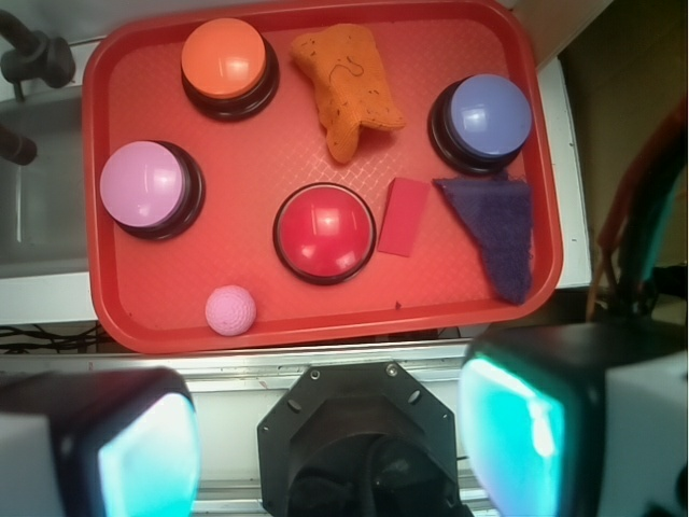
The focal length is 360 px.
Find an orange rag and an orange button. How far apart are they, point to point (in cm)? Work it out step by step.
Orange rag: pixel (346, 87), depth ≈ 27.1 cm
Orange button: pixel (227, 64), depth ≈ 28.7 cm
Difference in the image plane ≈ 10.2 cm
Depth difference = 28.7 - 27.1 = 1.6 cm
Total distance = √(difference in the image plane² + depth difference²) = √(10.2² + 1.6²) = 10.3 cm
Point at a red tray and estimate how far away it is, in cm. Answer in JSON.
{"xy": [313, 317], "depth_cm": 31.1}
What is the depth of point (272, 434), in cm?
27.1
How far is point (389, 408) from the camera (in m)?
0.255
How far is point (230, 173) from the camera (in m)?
0.315
